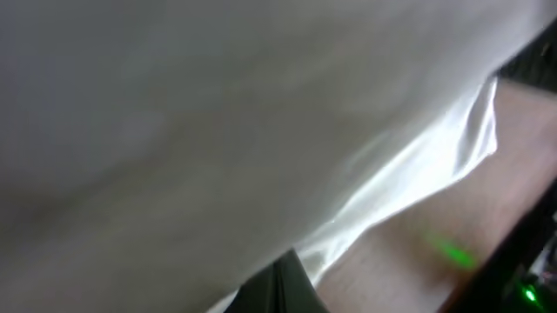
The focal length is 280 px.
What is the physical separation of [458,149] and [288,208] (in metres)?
0.114

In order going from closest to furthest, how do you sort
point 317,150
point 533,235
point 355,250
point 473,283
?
point 317,150, point 355,250, point 473,283, point 533,235

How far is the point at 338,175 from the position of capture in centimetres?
11.2

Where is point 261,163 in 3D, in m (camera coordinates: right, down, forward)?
(-0.006, 0.002, 0.095)

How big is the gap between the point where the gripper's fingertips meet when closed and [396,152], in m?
0.072

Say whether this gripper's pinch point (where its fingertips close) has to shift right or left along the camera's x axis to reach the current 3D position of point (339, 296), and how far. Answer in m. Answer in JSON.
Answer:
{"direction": "right", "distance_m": 0.033}

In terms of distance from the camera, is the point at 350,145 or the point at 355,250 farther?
the point at 355,250

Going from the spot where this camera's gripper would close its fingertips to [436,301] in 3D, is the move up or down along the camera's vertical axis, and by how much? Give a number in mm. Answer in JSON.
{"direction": "down", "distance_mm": 90}

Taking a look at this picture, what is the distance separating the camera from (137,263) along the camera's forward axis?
0.263 ft

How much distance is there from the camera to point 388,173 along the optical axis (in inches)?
5.03

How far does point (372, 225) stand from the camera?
13.8cm

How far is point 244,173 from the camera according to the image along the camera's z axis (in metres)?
0.093

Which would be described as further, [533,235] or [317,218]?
[533,235]

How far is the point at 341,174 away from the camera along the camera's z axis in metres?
0.113

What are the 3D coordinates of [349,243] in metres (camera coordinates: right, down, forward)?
(0.033, 0.041, 0.132)

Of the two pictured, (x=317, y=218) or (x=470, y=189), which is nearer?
(x=317, y=218)

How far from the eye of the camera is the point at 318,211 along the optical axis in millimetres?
110

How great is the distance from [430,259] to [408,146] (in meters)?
0.117

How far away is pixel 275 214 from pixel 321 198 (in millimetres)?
20

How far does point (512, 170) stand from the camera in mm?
239

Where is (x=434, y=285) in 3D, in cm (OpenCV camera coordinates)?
(12.6, 10.4, 22.6)

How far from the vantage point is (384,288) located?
6.92 inches

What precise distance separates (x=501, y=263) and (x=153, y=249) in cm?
35.5

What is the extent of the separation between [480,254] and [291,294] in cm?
28.8

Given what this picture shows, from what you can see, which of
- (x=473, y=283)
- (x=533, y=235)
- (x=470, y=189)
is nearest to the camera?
(x=470, y=189)

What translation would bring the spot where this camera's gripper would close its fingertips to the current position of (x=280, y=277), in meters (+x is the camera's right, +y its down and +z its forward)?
(0.001, -0.004, -0.027)

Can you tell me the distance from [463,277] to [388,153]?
217 mm
